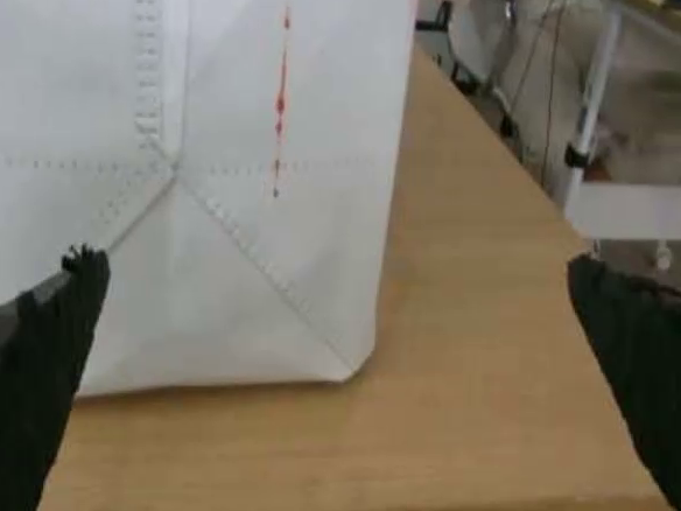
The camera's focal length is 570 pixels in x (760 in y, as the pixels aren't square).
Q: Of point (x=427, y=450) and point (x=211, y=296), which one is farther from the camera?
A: Point (x=427, y=450)
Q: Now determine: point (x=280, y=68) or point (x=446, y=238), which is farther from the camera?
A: Point (x=446, y=238)
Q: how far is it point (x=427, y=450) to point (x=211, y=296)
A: 12.7 centimeters
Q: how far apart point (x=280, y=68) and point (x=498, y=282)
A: 23.5 centimeters
